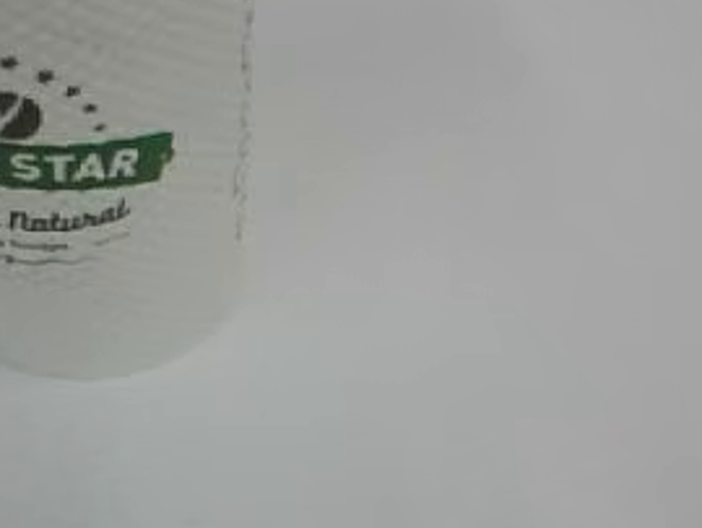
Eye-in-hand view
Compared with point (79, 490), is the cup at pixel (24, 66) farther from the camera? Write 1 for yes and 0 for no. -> 0
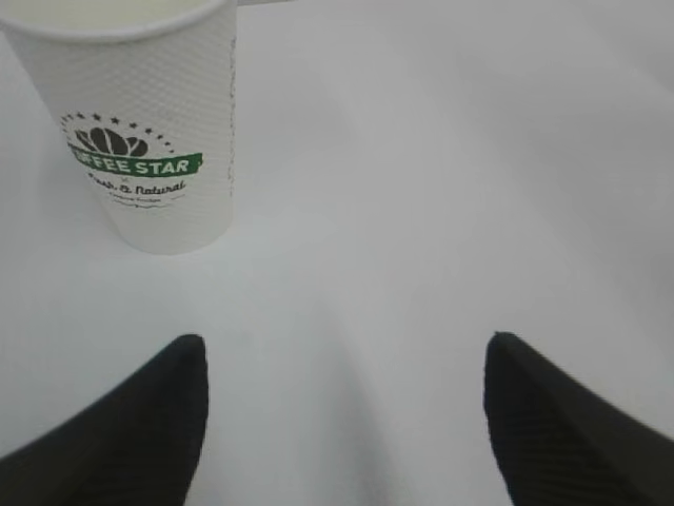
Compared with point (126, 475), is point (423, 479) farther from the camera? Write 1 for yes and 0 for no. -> 1
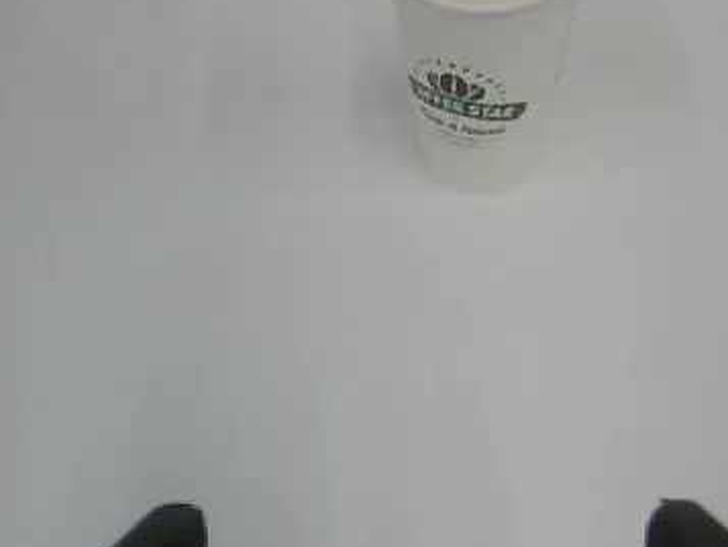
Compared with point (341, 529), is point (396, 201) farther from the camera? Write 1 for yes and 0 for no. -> 1
